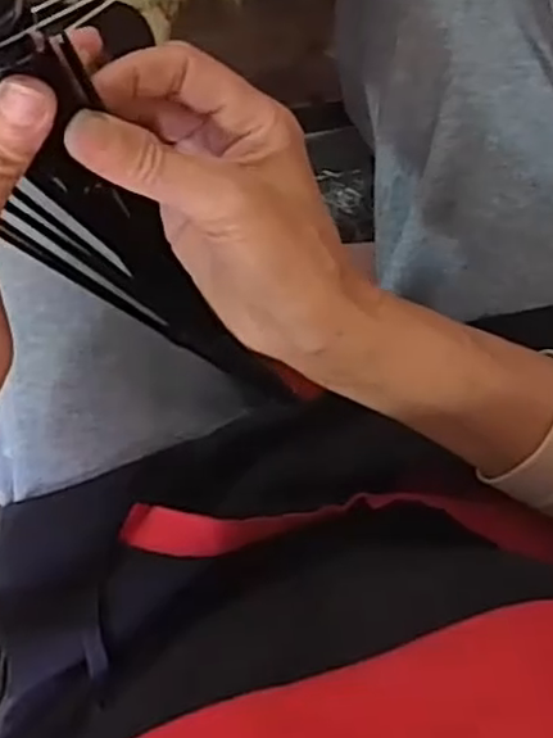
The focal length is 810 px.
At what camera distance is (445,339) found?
1.054 ft

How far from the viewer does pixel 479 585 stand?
0.430m

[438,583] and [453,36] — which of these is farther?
[438,583]

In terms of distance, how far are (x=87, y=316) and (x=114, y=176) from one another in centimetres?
18.2

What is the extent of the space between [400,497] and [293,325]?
15.3 centimetres

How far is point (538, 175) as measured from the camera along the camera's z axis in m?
0.415

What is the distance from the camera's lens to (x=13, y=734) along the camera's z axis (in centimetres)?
55.8

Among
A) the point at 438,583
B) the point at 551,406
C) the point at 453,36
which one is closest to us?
the point at 551,406

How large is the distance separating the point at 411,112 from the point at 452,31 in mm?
51

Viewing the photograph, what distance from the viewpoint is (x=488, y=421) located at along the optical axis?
0.343 metres

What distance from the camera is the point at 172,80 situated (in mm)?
287

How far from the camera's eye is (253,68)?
3.478 feet

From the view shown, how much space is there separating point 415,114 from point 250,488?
23.5 centimetres

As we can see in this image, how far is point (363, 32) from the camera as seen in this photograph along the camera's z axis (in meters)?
0.446

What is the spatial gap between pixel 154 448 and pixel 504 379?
0.726ft

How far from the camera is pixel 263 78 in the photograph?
3.476 feet

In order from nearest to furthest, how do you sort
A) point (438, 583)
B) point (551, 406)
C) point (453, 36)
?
1. point (551, 406)
2. point (453, 36)
3. point (438, 583)

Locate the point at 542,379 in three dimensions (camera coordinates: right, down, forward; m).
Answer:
(0.114, 0.004, 0.343)

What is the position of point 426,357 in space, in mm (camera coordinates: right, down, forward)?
(59, -5, 319)

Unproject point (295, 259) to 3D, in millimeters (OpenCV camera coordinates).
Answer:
(7, -40, 295)

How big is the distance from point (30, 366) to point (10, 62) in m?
0.241
